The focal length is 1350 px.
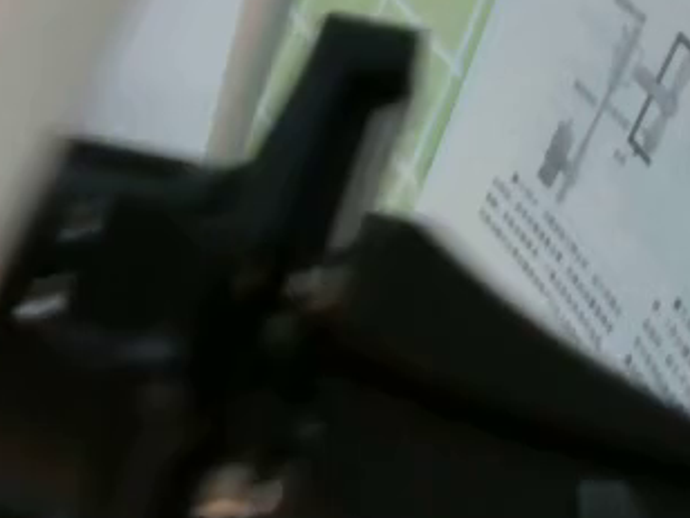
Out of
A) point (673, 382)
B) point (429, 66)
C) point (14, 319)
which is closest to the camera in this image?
point (14, 319)

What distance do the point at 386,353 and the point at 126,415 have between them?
3.5cm

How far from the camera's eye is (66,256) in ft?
0.60

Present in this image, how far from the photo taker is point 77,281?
18.1cm

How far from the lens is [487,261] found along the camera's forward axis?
1.248 ft

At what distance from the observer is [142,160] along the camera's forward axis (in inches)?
8.21

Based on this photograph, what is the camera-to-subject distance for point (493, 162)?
380 mm

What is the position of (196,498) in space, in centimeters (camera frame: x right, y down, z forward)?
(-1.9, 3.1, 17.9)

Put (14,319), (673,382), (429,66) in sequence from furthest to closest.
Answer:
(429,66), (673,382), (14,319)

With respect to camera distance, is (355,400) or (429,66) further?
(429,66)

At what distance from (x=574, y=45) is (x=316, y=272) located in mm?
178

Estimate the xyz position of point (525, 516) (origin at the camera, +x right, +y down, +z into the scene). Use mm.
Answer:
(24, 35, 183)

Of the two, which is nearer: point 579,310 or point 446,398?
point 446,398

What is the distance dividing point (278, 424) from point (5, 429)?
35mm

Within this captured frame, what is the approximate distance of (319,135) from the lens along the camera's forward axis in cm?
21.6

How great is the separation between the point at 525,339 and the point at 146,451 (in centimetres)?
5.5

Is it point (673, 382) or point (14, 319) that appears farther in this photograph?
point (673, 382)

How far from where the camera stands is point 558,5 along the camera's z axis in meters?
0.36

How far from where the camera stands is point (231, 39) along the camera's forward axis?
58.2 centimetres

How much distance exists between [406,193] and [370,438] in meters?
0.26

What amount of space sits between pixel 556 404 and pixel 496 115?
0.676 feet

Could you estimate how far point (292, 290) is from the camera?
0.631 feet

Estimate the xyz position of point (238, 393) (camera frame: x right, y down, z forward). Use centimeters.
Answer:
(-1.4, 1.8, 18.5)
